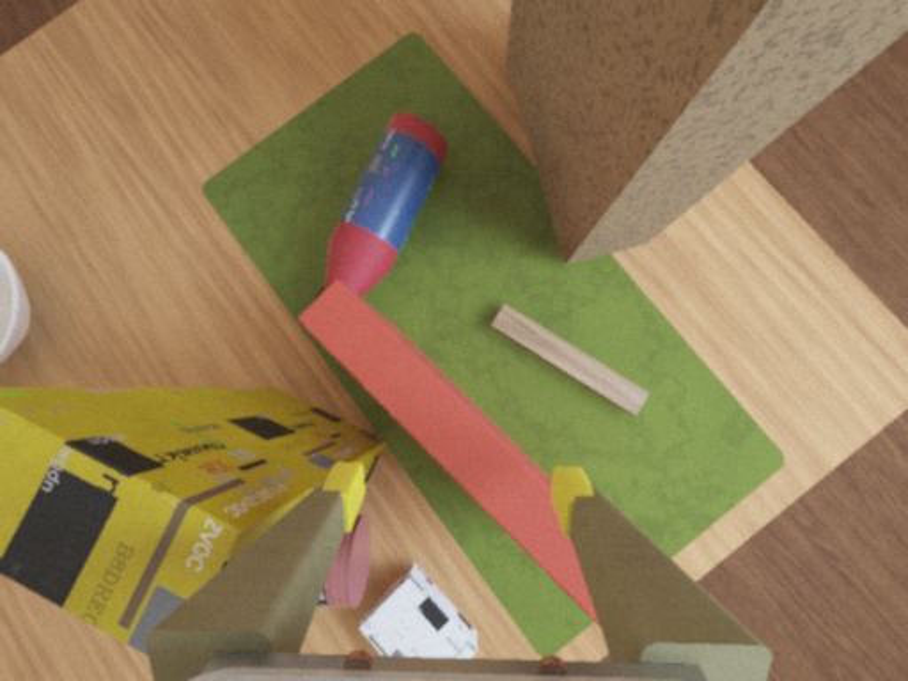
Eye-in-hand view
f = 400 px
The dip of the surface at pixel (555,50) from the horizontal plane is 90°.
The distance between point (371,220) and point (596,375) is 196 mm.
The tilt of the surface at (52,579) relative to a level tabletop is 0°.
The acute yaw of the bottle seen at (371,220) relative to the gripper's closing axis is 66°.
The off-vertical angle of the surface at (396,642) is 90°.
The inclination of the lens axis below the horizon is 83°.
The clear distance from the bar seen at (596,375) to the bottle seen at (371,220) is 86 mm.
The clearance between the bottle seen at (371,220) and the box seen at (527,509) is 21 mm.
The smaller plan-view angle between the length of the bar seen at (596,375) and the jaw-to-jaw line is 32°.
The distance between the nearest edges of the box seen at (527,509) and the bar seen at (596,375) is 52 mm.
